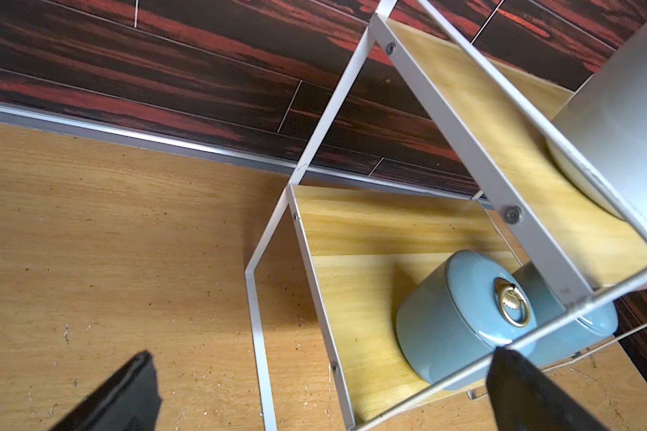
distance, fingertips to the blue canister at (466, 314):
17 cm
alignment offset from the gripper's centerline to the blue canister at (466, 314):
10 cm right, 9 cm down
